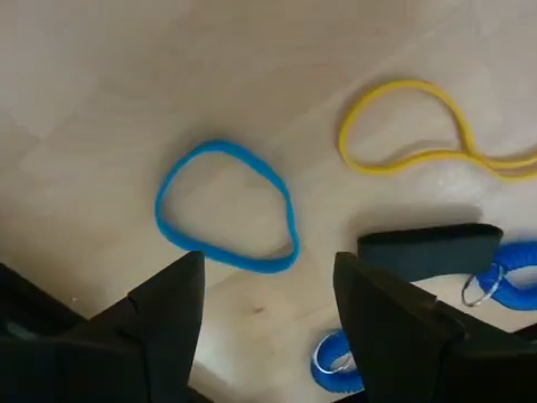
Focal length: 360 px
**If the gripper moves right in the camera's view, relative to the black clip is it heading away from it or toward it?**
Toward it.

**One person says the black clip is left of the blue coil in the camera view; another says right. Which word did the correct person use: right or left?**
Left.

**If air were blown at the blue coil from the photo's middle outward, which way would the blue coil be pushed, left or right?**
Right.

